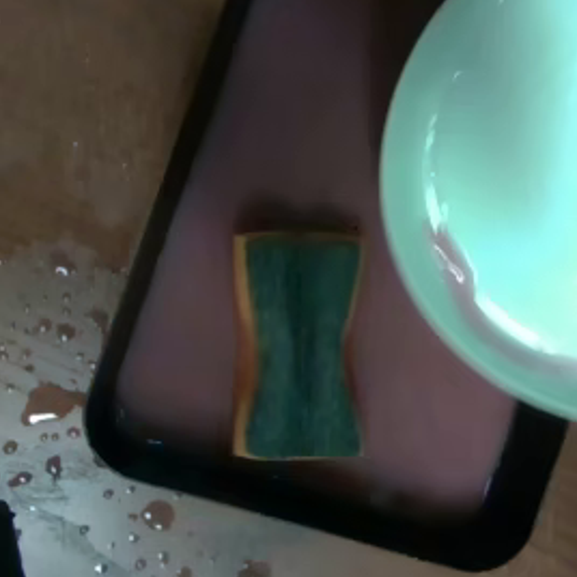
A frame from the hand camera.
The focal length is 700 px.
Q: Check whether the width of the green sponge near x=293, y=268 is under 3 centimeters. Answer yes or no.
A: no
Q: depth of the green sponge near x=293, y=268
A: 27.8 centimeters
